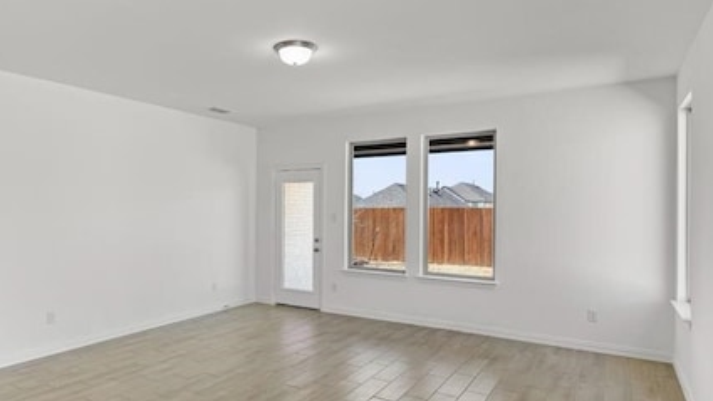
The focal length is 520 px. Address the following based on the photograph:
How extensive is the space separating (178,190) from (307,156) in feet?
5.91

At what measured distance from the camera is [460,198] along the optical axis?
611 centimetres

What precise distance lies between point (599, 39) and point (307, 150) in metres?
3.90

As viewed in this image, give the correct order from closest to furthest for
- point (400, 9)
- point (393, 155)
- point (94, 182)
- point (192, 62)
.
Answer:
point (400, 9) → point (192, 62) → point (94, 182) → point (393, 155)

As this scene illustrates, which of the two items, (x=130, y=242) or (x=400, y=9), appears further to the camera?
(x=130, y=242)

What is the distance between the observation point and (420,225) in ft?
20.4

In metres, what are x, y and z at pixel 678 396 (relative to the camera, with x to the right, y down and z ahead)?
(2.33, 1.44, 4.04)

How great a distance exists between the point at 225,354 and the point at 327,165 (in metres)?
2.99

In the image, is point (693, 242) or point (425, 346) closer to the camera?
point (693, 242)

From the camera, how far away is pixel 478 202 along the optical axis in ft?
19.7

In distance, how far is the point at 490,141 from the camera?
595cm

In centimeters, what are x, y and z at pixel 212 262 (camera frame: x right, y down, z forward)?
(-189, 81, 654)

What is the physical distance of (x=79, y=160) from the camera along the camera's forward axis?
4.82 metres

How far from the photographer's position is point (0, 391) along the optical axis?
3497 mm

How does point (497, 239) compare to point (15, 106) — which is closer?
point (15, 106)

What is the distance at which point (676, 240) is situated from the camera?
487 cm

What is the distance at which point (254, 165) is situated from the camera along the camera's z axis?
7330 mm

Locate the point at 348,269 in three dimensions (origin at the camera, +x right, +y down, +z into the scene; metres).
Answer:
(-0.13, 0.89, 6.64)

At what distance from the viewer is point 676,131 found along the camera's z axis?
4.90 meters

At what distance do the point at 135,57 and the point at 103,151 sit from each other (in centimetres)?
158

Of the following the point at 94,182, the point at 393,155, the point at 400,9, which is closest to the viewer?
the point at 400,9

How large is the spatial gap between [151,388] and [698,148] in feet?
13.3

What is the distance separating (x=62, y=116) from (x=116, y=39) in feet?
5.42
